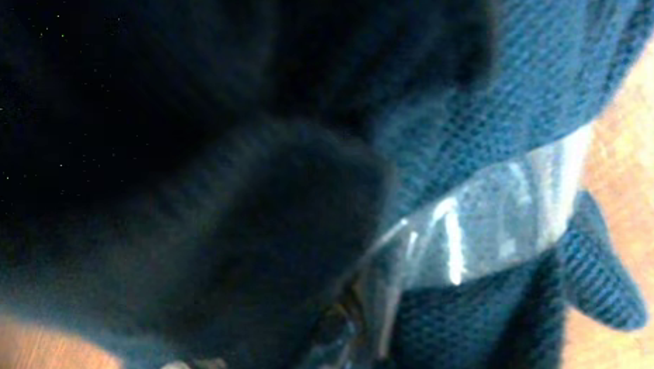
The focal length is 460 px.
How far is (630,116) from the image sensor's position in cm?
10.0

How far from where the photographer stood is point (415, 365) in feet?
0.24

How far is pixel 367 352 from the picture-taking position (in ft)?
0.25

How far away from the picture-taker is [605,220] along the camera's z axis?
111mm

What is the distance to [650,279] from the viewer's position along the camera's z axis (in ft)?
0.37

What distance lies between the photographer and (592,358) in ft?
0.42

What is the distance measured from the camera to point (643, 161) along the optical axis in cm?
10.3
